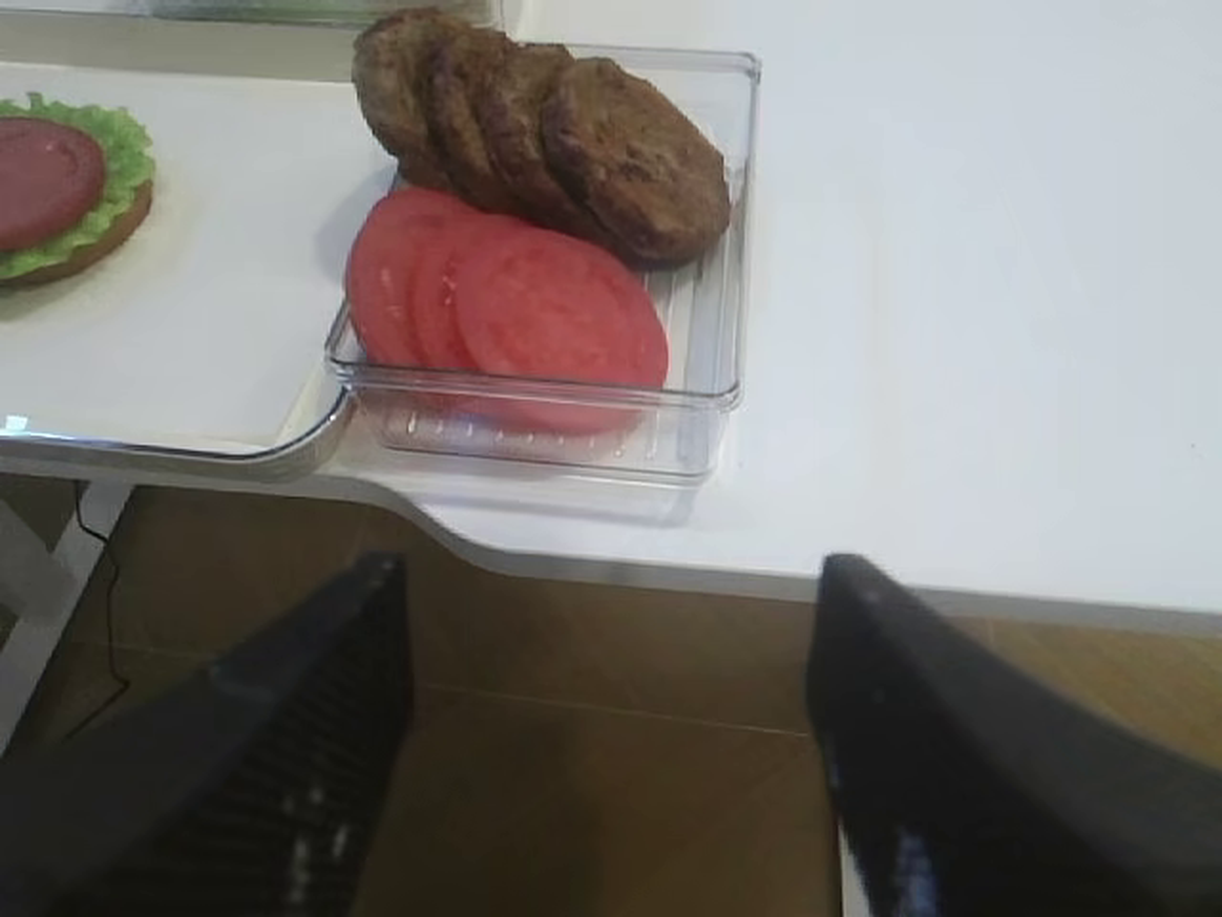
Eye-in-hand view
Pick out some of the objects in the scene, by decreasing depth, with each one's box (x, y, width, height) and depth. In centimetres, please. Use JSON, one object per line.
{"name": "green lettuce leaf", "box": [0, 94, 155, 185], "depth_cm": 40.8}
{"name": "brown burger patty", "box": [0, 181, 153, 106], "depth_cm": 39.1}
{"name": "red tomato slice", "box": [0, 117, 107, 135], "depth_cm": 37.8}
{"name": "white tray", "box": [0, 11, 391, 447], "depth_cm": 36.4}
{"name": "brown burger patty", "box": [542, 59, 189, 205], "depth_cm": 35.8}
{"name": "brown burger patty", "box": [428, 29, 93, 183], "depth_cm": 35.4}
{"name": "brown burger patty", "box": [477, 44, 128, 197], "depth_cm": 34.1}
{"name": "brown burger patty", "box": [353, 10, 117, 181], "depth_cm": 33.6}
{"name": "clear plastic container", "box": [327, 48, 433, 437], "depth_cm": 33.3}
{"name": "red tomato slice", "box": [454, 229, 214, 205], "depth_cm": 32.0}
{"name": "red tomato slice", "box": [346, 187, 128, 180], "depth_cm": 30.7}
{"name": "red tomato slice", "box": [409, 214, 120, 157], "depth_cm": 30.6}

